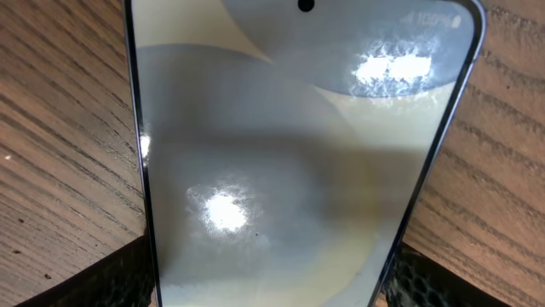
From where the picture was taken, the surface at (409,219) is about 89 mm away.
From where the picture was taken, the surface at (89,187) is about 87 mm away.
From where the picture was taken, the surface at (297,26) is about 63 mm away.
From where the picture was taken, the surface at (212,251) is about 91 mm away.
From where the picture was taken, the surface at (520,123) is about 76 mm away.
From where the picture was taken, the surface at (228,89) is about 69 mm away.
